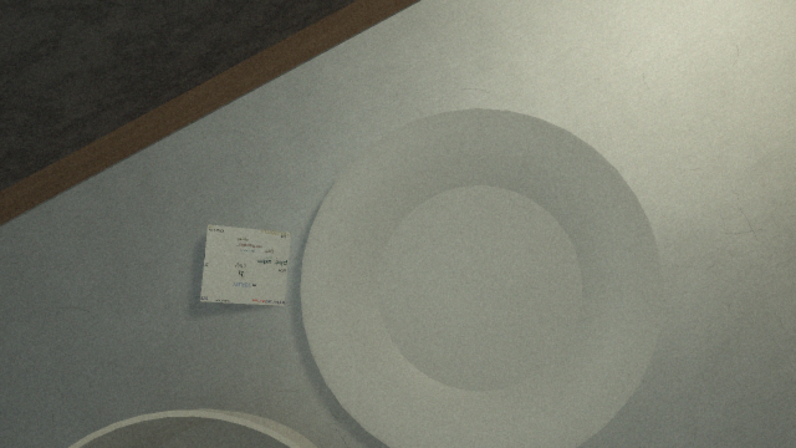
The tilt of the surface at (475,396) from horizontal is 16 deg.
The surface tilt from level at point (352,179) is 10 deg.
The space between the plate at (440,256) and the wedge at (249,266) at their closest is 2.0 cm.
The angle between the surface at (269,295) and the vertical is 66 deg.
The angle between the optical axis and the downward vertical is 4 deg.
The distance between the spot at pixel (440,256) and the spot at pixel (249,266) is 14.0 cm.
